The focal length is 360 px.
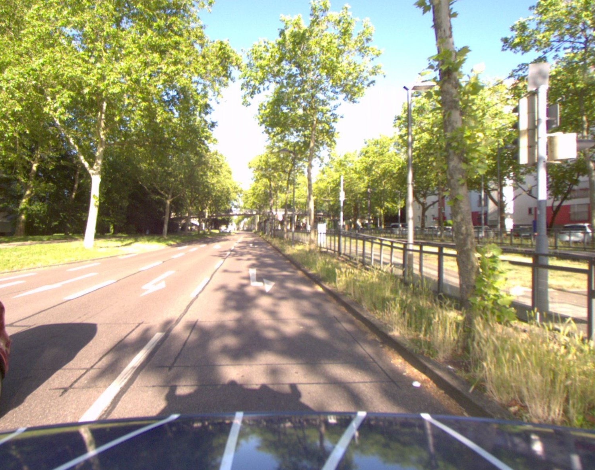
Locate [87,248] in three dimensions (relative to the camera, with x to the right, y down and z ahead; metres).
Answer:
(-12.75, 0.83, 19.87)

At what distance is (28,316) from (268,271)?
795 centimetres

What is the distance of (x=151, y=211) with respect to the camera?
177 feet

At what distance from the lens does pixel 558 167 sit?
6.15 metres

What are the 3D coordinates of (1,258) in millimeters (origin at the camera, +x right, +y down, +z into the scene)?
(-13270, 1034, 14129)

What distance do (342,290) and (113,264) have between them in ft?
42.2

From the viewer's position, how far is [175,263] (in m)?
17.0

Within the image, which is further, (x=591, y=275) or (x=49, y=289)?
(x=49, y=289)

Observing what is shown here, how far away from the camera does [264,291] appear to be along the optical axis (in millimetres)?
9290

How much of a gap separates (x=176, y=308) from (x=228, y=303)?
3.76ft

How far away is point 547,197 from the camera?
20.1 ft

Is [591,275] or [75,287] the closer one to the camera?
[591,275]

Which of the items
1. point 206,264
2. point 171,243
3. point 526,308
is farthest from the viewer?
point 171,243

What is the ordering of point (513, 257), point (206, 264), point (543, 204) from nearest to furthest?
point (543, 204)
point (206, 264)
point (513, 257)

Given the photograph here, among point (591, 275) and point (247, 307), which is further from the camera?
point (247, 307)

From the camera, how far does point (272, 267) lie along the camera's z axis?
1482cm

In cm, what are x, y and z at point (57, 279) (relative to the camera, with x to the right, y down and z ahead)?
(-873, 161, 1173)

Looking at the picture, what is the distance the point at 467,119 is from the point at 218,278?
29.9 feet

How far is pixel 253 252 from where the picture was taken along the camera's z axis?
22902mm

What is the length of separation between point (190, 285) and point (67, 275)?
6.00 m

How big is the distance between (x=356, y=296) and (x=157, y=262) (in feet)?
42.2

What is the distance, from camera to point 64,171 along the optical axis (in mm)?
35079

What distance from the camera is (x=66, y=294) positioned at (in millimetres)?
9041
